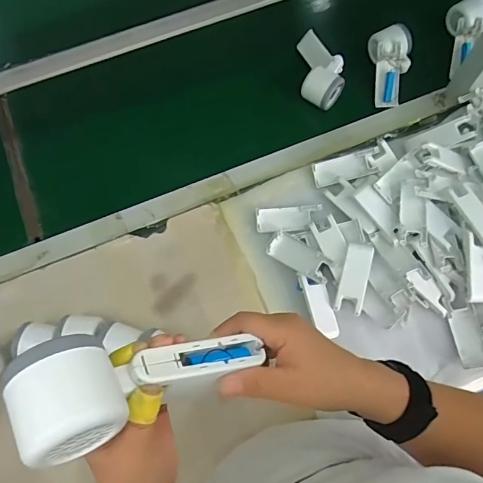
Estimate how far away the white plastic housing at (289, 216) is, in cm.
67.5
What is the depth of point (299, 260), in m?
0.631
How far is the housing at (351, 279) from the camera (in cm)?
62.8
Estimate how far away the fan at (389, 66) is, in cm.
72.3
